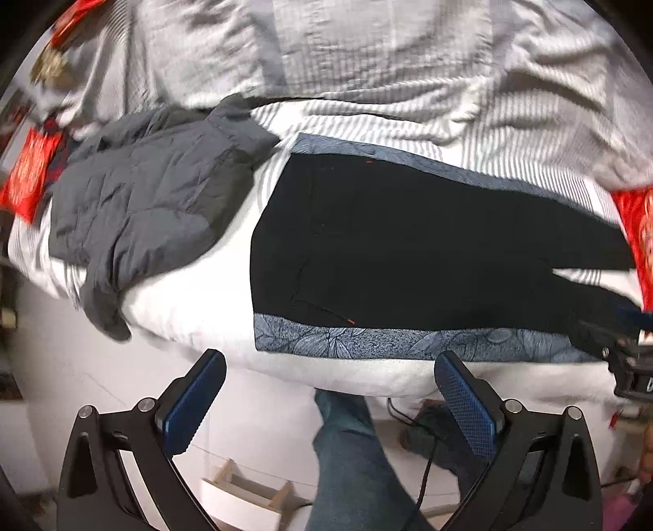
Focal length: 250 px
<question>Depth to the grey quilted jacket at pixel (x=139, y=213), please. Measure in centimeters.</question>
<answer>35.5 centimeters.</answer>
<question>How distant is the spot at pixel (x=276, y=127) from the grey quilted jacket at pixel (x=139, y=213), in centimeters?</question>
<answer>32.1 centimeters</answer>
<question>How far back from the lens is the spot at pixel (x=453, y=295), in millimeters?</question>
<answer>Roughly 301 millimeters.</answer>
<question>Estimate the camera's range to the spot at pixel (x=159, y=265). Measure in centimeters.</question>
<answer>It's roughly 34.9 centimeters from the lens.</answer>
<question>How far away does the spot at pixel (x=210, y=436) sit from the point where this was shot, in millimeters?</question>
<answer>Close to 832 millimeters.</answer>
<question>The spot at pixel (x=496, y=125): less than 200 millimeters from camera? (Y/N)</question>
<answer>N</answer>
